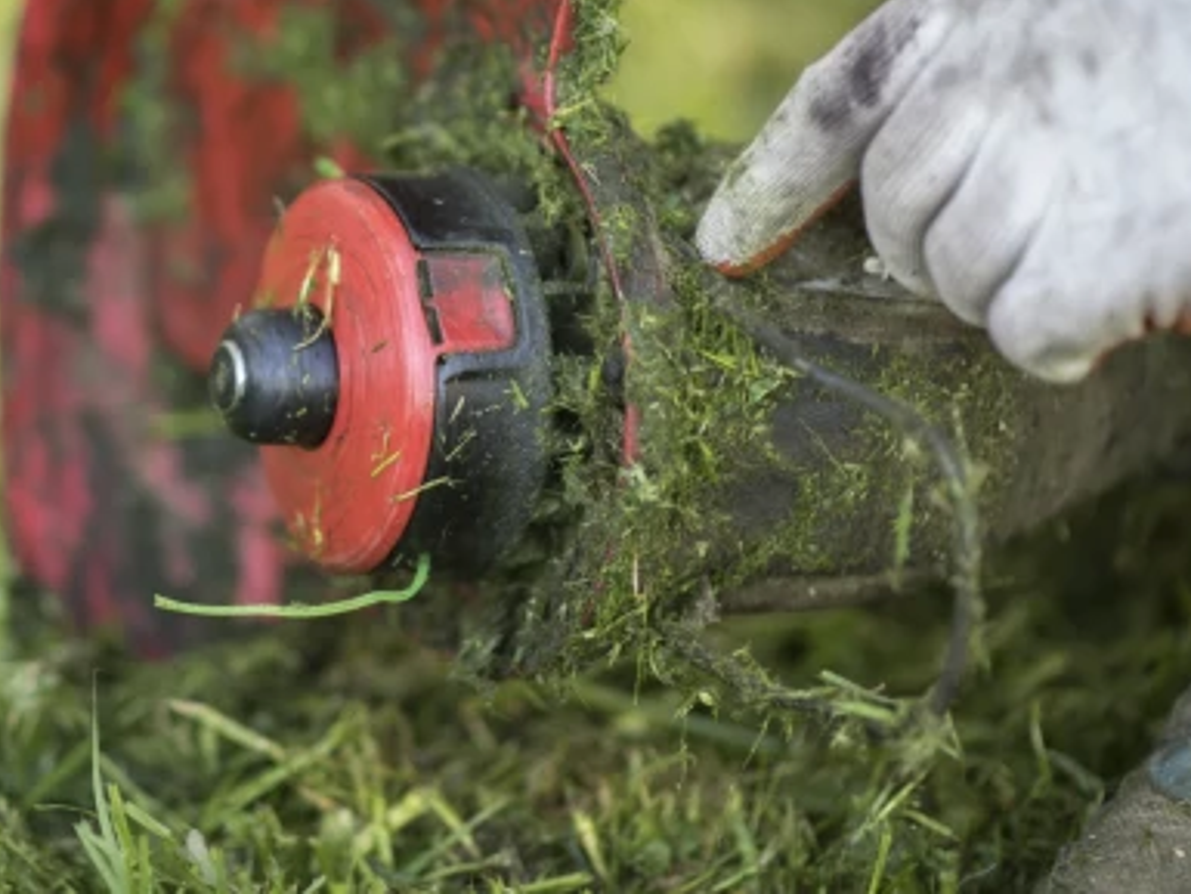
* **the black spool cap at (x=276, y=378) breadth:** 1.2 inches
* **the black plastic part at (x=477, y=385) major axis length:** 3.6 inches
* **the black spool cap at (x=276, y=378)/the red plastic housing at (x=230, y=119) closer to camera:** the black spool cap
